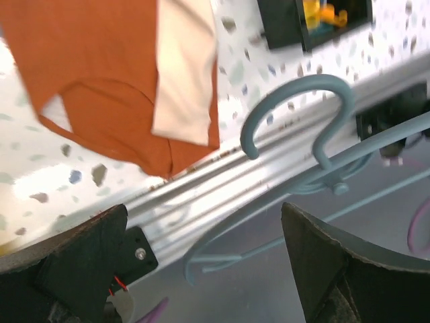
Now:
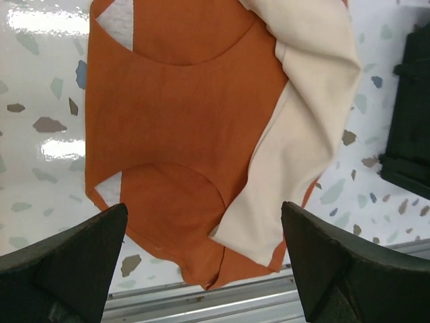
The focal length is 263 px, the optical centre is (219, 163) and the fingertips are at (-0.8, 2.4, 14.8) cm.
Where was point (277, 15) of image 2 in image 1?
out of view
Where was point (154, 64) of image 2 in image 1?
out of view
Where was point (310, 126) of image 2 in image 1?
[189, 19]
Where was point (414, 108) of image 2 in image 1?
out of view
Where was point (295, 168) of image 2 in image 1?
[194, 57]
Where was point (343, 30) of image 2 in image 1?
out of view
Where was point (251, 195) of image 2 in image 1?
[168, 87]
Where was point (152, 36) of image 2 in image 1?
out of view
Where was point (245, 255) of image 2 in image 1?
[185, 141]
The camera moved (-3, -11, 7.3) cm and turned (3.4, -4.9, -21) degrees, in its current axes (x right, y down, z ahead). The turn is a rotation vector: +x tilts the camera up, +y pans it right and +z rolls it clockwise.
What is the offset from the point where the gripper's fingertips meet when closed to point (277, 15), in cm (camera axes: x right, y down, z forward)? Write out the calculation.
In image 1: out of view, so can't triangulate
Depth by eye ≈ 18.3 cm
Right of the camera ≈ 4.1 cm
Down from the camera ≈ -10.5 cm
From the fingertips = (right, down, depth) - fingertips = (4.1, -10.5, 18.3) - (-0.8, 2.4, 14.8) = (4.9, -12.9, 3.5) cm
Between the fingers? no
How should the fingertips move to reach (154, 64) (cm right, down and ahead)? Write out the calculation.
In image 1: out of view, so can't triangulate
Depth by eye ≈ 19.0 cm
Right of the camera = (x - centre x) * depth / focal length = (154 - 219) * 19.0 / 263 = -4.7 cm
Down from the camera = (y - centre y) * depth / focal length = (64 - 163) * 19.0 / 263 = -7.2 cm
From the fingertips = (right, down, depth) - fingertips = (-4.7, -7.2, 19.0) - (-0.8, 2.4, 14.8) = (-3.9, -9.6, 4.2) cm
Between the fingers? no
